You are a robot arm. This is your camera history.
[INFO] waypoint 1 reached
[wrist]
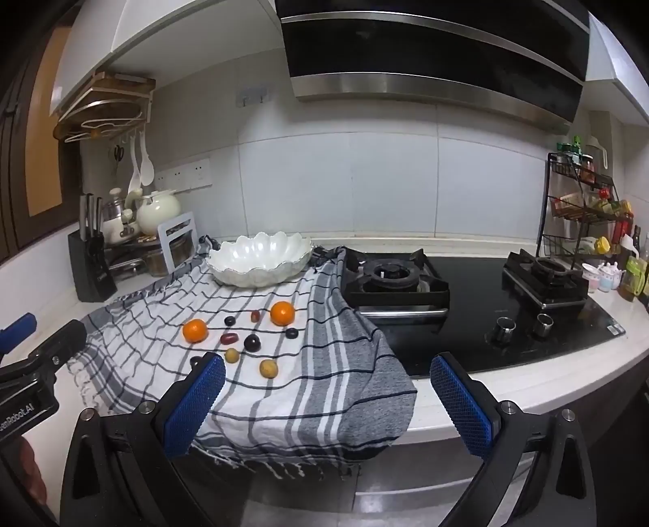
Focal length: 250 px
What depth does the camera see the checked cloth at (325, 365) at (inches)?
13.0 inches
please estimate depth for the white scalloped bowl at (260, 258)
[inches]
27.8 inches
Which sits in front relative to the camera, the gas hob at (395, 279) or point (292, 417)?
Point (292, 417)
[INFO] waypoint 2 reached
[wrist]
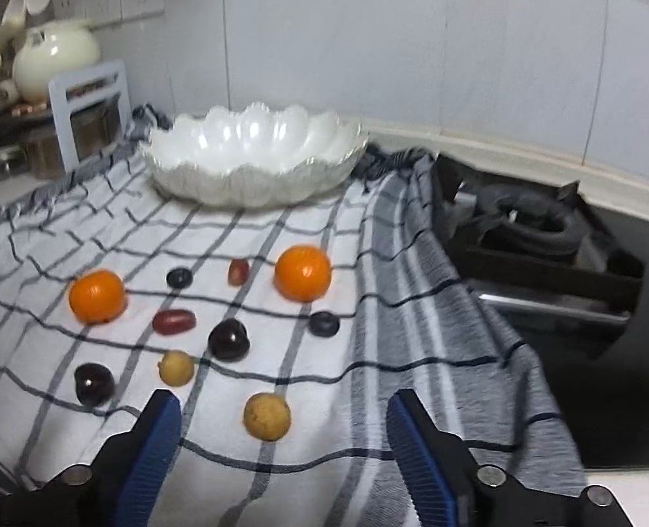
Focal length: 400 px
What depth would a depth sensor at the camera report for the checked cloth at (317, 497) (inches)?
7.0 inches
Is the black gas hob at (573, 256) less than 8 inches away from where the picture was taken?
No
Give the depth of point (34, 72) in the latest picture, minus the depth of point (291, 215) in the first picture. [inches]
-11.2 inches
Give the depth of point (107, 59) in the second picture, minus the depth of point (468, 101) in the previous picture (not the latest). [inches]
5.4 inches
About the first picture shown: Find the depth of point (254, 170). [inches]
26.7 inches
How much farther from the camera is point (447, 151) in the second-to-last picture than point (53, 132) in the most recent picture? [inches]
4.5 inches
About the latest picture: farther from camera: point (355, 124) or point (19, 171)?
Point (19, 171)
